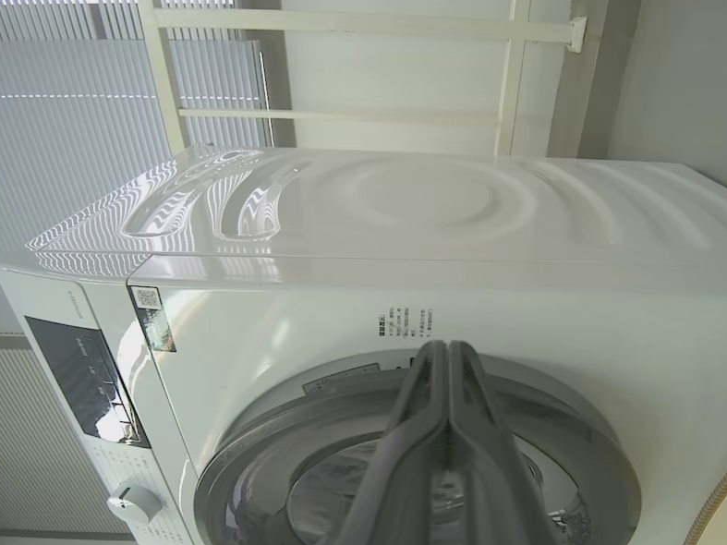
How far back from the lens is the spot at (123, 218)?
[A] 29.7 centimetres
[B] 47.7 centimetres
[B] 47.7 centimetres
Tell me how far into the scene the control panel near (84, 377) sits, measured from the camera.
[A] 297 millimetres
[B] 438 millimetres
[B] 438 millimetres
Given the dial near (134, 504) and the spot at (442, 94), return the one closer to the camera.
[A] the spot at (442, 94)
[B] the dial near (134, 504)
[B] the dial near (134, 504)
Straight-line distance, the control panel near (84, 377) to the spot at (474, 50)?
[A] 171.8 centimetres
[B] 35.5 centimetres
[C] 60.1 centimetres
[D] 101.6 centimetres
[D] 101.6 centimetres
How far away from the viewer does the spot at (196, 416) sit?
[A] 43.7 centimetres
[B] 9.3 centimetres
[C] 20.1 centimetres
[A] 43.7 centimetres
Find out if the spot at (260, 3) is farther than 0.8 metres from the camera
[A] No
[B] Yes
[B] Yes
